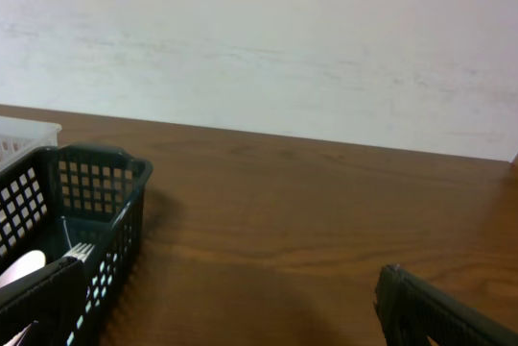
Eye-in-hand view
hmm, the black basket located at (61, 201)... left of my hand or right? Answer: Left.
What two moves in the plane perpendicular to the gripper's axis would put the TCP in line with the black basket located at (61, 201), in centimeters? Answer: Left by 18.2 cm and down by 9.8 cm.
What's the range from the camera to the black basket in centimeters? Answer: 33.7 cm.
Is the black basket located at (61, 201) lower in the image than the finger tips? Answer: No.
